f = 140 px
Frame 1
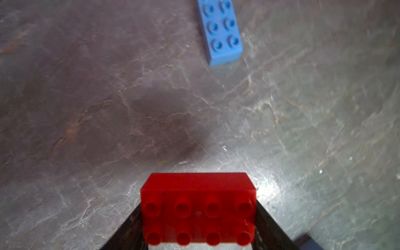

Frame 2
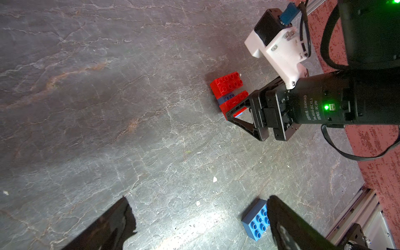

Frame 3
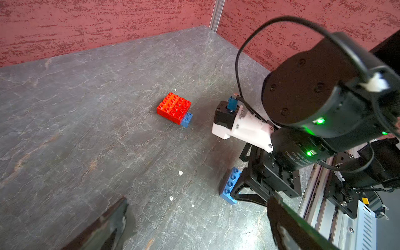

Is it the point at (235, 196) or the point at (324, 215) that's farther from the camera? The point at (324, 215)
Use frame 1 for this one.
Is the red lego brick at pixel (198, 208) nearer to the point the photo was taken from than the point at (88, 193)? Yes
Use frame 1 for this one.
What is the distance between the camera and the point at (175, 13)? 15.1 cm
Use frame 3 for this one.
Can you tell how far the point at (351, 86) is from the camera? 9.4 cm
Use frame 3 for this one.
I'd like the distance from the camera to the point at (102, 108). 34.1 cm
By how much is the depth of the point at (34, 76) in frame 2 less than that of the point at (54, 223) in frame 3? 3.1 cm
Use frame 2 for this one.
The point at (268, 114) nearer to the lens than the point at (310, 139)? Yes
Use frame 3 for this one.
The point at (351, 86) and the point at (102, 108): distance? 41.7 cm
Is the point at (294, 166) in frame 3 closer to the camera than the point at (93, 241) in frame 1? No
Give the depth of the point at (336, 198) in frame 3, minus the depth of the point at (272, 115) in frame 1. 18.3 cm
